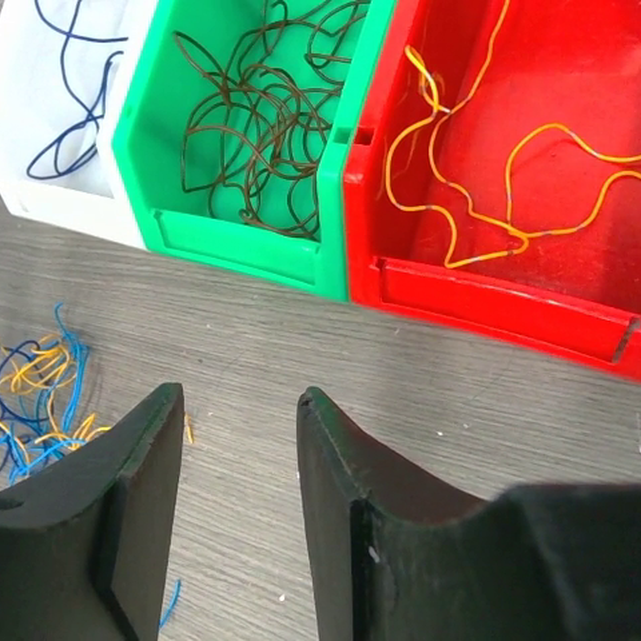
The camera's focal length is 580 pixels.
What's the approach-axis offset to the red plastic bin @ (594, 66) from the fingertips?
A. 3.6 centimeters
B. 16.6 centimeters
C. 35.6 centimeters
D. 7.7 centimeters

B

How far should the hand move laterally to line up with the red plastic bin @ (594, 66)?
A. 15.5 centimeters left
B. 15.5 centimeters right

B

